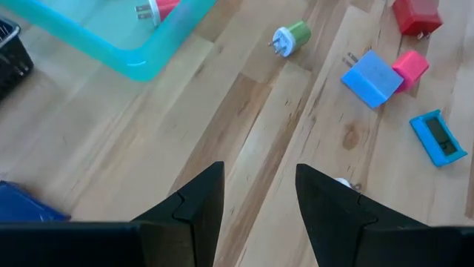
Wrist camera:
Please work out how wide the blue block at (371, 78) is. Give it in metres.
Around 0.055 m.
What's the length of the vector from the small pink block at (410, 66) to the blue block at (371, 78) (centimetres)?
Around 5.6 cm.
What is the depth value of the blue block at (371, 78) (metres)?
Around 0.280 m.
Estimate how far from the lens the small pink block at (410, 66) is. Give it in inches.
Around 11.4 in.
